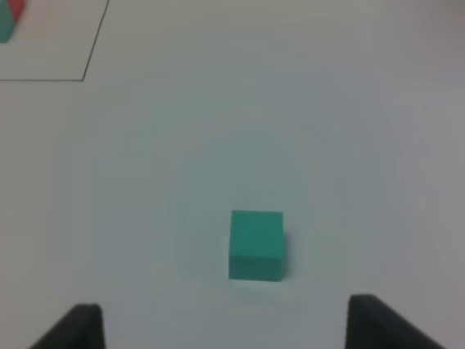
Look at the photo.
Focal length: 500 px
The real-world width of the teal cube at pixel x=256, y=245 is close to 4 centimetres.
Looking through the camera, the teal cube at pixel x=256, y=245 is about 37 centimetres away.
